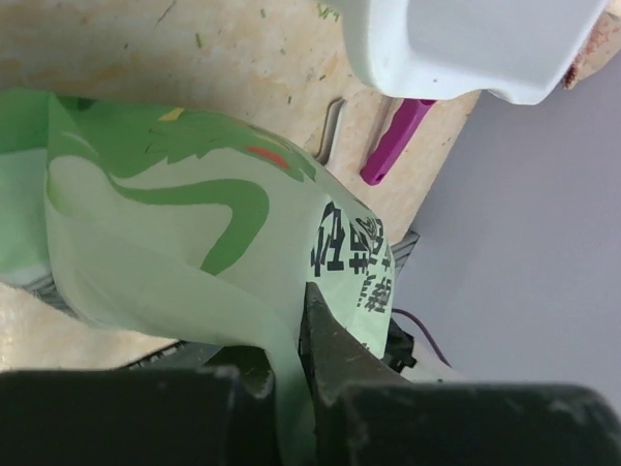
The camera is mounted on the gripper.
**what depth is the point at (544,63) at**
34 centimeters.

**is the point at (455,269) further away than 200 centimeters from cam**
No.

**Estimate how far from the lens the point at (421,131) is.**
60 centimeters.

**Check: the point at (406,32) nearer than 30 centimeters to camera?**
Yes.

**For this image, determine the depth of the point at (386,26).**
13 centimeters.

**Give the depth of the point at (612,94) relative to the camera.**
68 centimeters.

